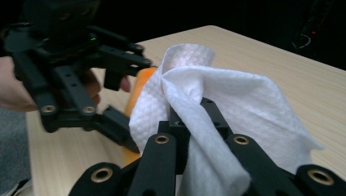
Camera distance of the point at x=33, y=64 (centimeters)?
Approximately 12.4 centimeters
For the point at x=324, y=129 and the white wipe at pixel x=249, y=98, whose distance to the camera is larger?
The point at x=324, y=129
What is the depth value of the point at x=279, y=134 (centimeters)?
Approximately 10.8 centimeters
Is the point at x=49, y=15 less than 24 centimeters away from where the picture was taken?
Yes
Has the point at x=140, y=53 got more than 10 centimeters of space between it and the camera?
Yes
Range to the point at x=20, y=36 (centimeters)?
Approximately 13.1 centimeters
